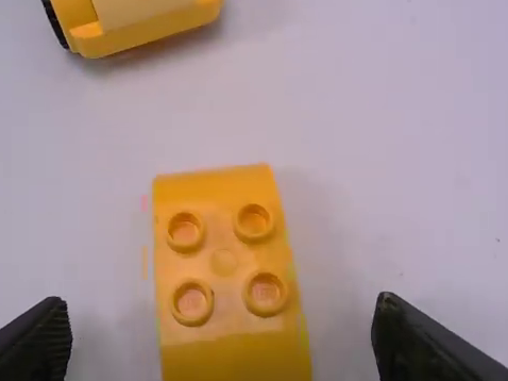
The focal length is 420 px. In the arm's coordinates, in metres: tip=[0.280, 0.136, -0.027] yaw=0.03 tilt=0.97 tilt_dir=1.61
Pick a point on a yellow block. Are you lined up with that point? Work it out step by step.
Yellow block: pixel (233, 333)
Spot straight below the gripper: (220, 318)
Offset right in the image ≈ 0.003 m
Offset up in the image ≈ -0.005 m
Image right, in the arm's axes = (cos(yaw), sin(yaw)) = (cos(0.03), sin(0.03)) = (1.000, 0.030)
Image up, in the arm's axes = (-sin(yaw), cos(yaw)) = (-0.030, 1.000)
Move = offset right × image right + offset up × image up = 0.003 × (1.000, 0.030) + (-0.005) × (-0.030, 1.000) = (0.003, -0.005) m
Target = tip + move = (0.280, 0.136) + (0.003, -0.005) = (0.283, 0.131) m
Distance to move = √(0.003² + (-0.005)²) = 0.006 m
Lined up (within 0.02 m)? 0.006 < 0.02, so yes
